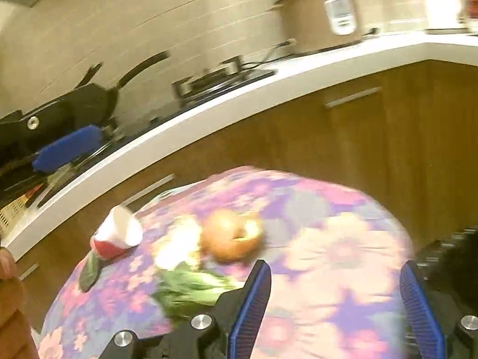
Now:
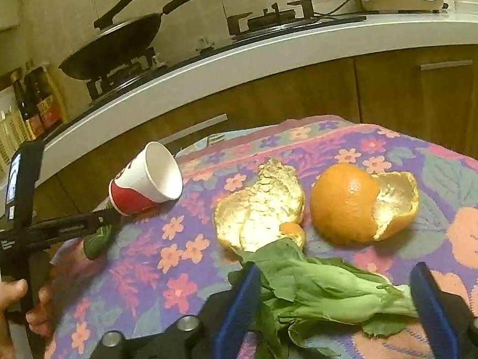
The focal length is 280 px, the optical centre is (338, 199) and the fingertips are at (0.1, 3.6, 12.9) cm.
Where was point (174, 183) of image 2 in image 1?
[135, 233]
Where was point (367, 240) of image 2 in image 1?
[233, 258]
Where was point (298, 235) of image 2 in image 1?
[198, 258]
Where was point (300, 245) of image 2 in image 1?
[195, 265]
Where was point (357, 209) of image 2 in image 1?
[226, 238]
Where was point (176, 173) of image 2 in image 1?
[137, 226]
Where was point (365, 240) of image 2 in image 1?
[232, 258]
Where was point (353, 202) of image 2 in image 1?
[224, 233]
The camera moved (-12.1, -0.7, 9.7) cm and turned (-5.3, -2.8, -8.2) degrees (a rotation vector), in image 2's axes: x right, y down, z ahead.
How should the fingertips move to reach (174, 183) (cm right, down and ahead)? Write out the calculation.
In image 1: (135, 233)
Lens distortion: too large to triangulate
Estimated depth ~ 28.6 cm
Right of the camera ~ -19.1 cm
Down from the camera ~ -1.9 cm
Offset = (right, down, depth) - fingertips = (-19.1, -1.9, 28.6) - (0.1, 3.6, 12.9) = (-19.2, -5.5, 15.7) cm
Between the fingers? no
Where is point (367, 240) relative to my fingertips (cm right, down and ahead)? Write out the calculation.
In image 1: (233, 258)
Lens distortion: too large to triangulate
Estimated depth ~ 18.7 cm
Right of the camera = (x - centre x) * depth / focal length = (367 - 338) * 18.7 / 280 = 1.9 cm
Down from the camera = (y - centre y) * depth / focal length = (240 - 199) * 18.7 / 280 = 2.7 cm
Offset = (right, down, depth) - fingertips = (1.9, 2.7, 18.7) - (0.1, 3.6, 12.9) = (1.8, -0.9, 5.8) cm
Between the fingers? no
